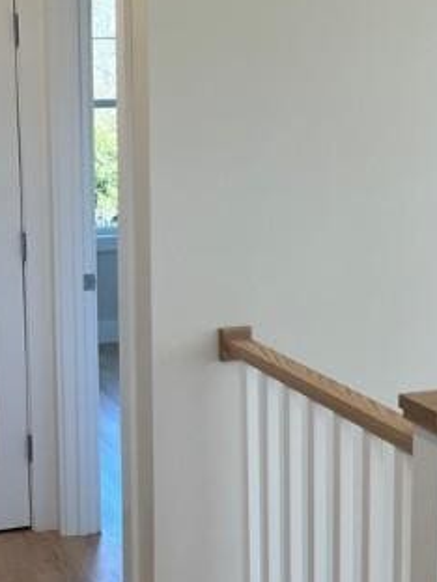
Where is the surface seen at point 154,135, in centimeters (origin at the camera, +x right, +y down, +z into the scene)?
(-16, -38, 247)

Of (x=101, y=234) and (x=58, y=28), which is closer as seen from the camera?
(x=58, y=28)

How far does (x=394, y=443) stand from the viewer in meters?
1.96

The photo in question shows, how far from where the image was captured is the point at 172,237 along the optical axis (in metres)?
2.52

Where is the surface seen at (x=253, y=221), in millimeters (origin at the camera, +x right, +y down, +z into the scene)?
(84, -176, 2610)

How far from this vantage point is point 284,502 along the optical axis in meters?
2.42

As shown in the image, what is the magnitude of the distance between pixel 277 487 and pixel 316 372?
327mm

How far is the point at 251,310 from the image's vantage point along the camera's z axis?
2.64 m

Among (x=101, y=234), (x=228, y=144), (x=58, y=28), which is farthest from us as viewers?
(x=101, y=234)

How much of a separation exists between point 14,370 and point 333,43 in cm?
160

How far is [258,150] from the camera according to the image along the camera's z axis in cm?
259

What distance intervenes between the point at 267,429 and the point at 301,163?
2.21 ft

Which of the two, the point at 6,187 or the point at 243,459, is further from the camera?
the point at 6,187

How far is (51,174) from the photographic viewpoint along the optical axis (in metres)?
3.39

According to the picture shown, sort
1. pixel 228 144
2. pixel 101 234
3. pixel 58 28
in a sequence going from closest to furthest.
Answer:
pixel 228 144
pixel 58 28
pixel 101 234

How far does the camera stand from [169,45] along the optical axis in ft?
8.03

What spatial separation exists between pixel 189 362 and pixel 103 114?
14.3ft

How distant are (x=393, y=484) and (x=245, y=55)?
42.5 inches

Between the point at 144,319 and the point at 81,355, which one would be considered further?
the point at 81,355

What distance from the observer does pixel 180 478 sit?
8.65 ft

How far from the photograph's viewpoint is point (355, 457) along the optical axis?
7.33 ft

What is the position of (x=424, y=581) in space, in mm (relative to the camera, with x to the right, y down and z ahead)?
(356, 508, 1864)

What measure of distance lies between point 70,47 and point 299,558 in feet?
5.87
